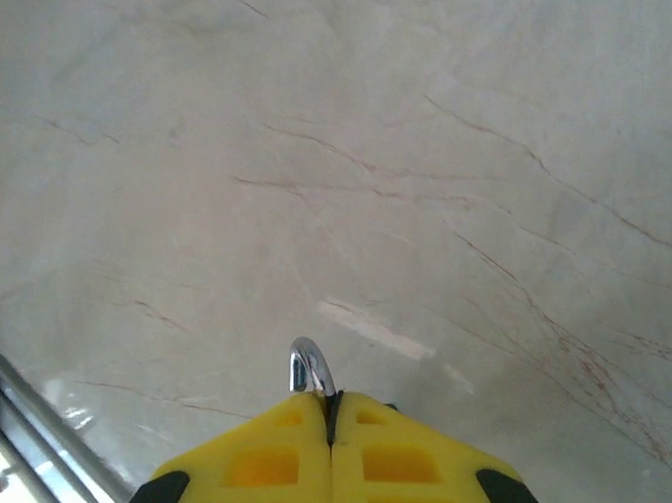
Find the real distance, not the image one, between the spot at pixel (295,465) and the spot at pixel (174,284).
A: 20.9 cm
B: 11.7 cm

B

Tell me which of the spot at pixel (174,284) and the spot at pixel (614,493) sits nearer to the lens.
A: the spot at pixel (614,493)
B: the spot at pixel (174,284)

A

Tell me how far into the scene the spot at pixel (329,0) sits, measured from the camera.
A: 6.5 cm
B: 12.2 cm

B

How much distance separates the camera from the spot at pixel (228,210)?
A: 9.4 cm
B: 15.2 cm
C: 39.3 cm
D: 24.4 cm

B

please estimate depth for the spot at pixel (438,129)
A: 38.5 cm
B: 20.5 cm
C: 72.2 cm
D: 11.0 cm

D

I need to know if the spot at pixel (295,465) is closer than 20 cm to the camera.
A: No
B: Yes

B

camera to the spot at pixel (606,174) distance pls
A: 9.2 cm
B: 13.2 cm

A

